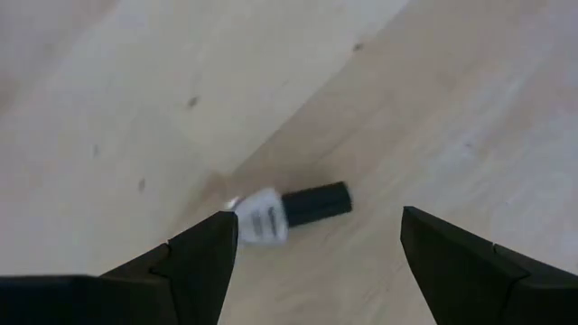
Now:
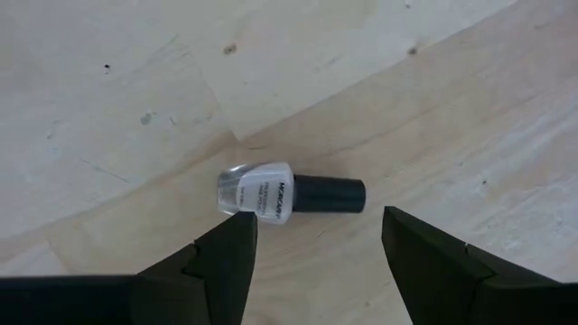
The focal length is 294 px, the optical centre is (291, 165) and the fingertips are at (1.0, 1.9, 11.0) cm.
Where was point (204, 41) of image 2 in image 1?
[168, 103]
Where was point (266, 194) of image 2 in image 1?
[260, 221]
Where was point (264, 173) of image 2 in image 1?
[253, 203]
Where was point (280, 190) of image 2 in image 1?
[271, 214]
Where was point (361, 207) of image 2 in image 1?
[350, 205]
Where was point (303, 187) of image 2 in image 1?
[292, 204]
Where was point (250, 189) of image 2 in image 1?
[245, 220]
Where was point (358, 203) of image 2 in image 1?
[346, 203]
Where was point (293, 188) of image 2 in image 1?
[283, 208]
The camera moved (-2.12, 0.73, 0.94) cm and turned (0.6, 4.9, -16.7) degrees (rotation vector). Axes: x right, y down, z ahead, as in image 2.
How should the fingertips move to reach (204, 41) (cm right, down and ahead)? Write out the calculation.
Match in image 1: (168, 103)
Lens distortion: small
Corrected for the turn = (168, 103) rotated by (-0.6, -4.9, 16.7) degrees = (162, 66)
Shift in x = 162 - 204 = -42 px
Pixels from centre = 162 - 291 = -129 px
Depth = (focal length * move right - pixels from centre * move ahead) / shift = (294 * (-2.12) - (-129) * 0.94) / (-42) = (-623.28 - (-121.26)) / (-42) = -502.02 / (-42) = 12.0 cm
Right of the camera = (x - centre x) * depth / focal length = (204 - 291) * 12.0 / 294 = -3.6 cm
Down from the camera = (y - centre y) * depth / focal length = (41 - 165) * 12.0 / 294 = -5.1 cm
From the fingertips = (right, down, depth) - fingertips = (-3.6, -5.1, 12.0) - (1.0, 1.9, 11.0) = (-4.6, -7.0, 1.0) cm
If I closed now, would that point be between the fingertips? no
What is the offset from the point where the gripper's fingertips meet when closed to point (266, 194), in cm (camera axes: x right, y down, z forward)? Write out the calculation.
Match in image 1: (260, 221)
Lens distortion: small
Corrected for the turn = (260, 221) rotated by (-0.6, -4.9, 16.7) degrees = (219, 210)
Shift in x = 219 - 266 = -47 px
Pixels from centre = 219 - 291 = -72 px
Depth = (focal length * move right - pixels from centre * move ahead) / shift = (294 * (-2.12) - (-72) * 0.94) / (-47) = (-623.28 - (-67.68)) / (-47) = -555.6 / (-47) = 11.8 cm
Right of the camera = (x - centre x) * depth / focal length = (266 - 291) * 11.8 / 294 = -1.0 cm
Down from the camera = (y - centre y) * depth / focal length = (194 - 165) * 11.8 / 294 = 1.2 cm
From the fingertips = (right, down, depth) - fingertips = (-1.0, 1.2, 11.8) - (1.0, 1.9, 11.0) = (-2.0, -0.7, 0.8) cm
If I closed now, would that point be between the fingertips? maybe
